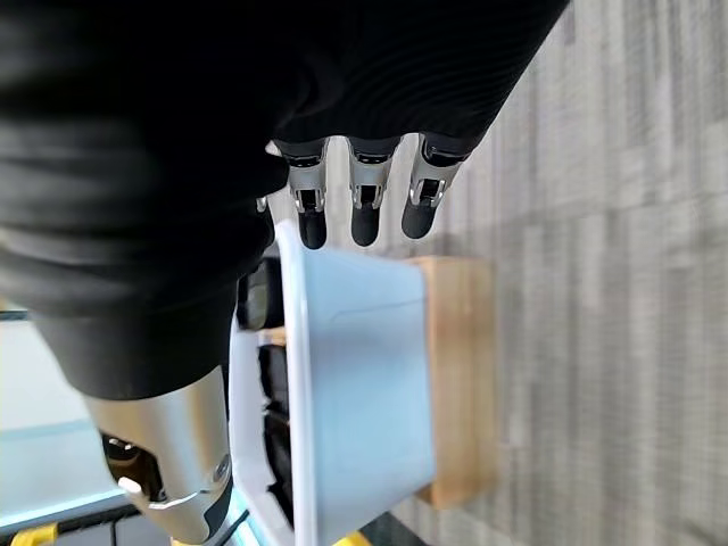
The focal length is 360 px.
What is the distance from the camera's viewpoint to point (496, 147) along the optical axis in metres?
0.565

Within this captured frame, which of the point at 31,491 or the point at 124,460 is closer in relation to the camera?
the point at 124,460

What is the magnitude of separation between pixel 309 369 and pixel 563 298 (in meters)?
0.367

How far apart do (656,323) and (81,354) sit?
549 mm

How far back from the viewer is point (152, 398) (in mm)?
68

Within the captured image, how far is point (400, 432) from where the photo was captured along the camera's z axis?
1.607 ft

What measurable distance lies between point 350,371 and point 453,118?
0.388 metres

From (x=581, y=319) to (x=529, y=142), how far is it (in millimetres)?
262

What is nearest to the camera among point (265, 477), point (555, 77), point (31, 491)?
point (555, 77)

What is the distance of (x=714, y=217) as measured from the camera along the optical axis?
37.8cm

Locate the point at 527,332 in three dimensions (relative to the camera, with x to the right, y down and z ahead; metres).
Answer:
(0.274, 0.064, 0.546)

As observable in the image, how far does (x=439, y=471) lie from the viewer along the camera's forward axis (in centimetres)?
52.7

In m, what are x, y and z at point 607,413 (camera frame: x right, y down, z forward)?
(0.341, 0.161, 0.470)

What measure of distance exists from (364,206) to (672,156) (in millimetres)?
442

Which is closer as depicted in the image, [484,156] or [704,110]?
[704,110]

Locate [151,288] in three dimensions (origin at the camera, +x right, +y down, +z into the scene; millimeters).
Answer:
(-30, 0, 56)

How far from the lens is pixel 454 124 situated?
0.087 metres

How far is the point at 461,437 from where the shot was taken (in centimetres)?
54.7

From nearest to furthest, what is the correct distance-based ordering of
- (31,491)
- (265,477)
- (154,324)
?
1. (154,324)
2. (265,477)
3. (31,491)

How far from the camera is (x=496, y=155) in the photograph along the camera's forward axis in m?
0.566

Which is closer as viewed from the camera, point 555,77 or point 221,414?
point 221,414

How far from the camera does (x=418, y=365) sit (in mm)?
507

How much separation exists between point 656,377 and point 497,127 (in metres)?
0.403
